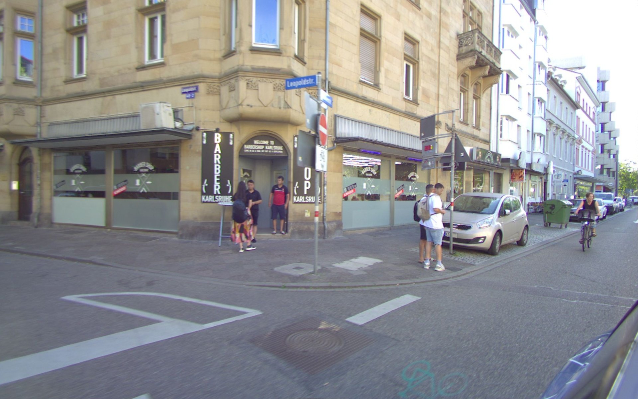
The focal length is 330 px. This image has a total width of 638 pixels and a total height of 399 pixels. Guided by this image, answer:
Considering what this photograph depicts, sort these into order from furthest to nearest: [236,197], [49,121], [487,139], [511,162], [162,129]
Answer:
1. [511,162]
2. [487,139]
3. [49,121]
4. [162,129]
5. [236,197]

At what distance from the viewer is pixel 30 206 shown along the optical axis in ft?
43.3

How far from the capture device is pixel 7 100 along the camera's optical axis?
468 inches

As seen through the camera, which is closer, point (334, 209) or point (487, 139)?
point (334, 209)

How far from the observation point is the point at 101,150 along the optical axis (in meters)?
11.1

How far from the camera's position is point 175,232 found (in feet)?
32.6

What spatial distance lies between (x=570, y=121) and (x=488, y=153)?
27439mm

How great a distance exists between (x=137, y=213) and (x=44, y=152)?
16.9ft

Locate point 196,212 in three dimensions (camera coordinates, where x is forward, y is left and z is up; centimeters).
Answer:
(955, 343, -48)

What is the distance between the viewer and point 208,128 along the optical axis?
9.48 m

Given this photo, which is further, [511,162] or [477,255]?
[511,162]

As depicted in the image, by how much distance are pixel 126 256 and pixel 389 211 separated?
8854mm

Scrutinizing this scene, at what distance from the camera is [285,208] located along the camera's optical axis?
9875 mm

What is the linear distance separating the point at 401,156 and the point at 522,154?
12.2m

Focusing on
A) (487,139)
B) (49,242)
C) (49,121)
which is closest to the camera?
(49,242)

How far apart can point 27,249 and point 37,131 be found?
6.05m

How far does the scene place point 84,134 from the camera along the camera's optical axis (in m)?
9.84

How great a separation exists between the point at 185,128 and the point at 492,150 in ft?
49.6

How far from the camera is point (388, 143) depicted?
10724 millimetres

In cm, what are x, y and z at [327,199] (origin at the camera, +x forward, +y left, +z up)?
(1025, -40, -12)

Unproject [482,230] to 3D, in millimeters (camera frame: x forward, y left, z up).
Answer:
(8452, -4313, -848)

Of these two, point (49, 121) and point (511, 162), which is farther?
point (511, 162)

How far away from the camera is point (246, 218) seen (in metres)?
7.85
